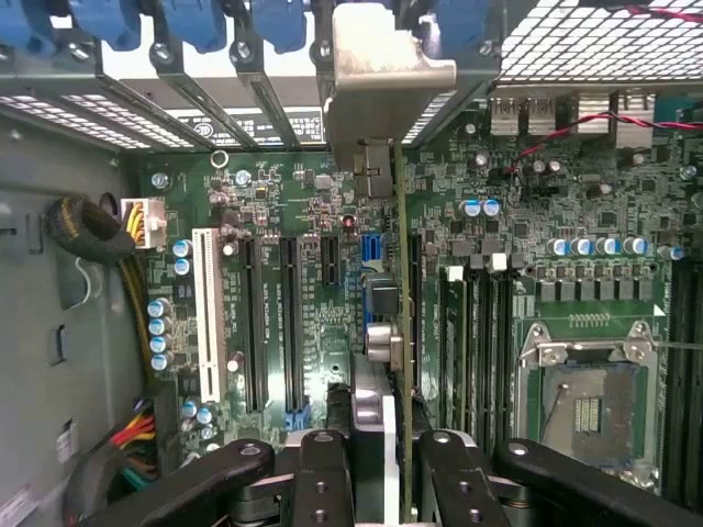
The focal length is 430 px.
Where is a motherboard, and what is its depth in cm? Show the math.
Position in the image: (540, 257)
Edges: (147, 268), (669, 302)
Span in the image = sqrt((669 - 147)^2 + (302 - 268)^2) = 523 px
True span: about 27.4 cm
Depth = focal length * true span / span in the image = 430 * 27.4 / 523 = 22.5 cm
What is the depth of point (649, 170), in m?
0.22
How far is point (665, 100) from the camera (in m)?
0.20
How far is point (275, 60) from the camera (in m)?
0.11
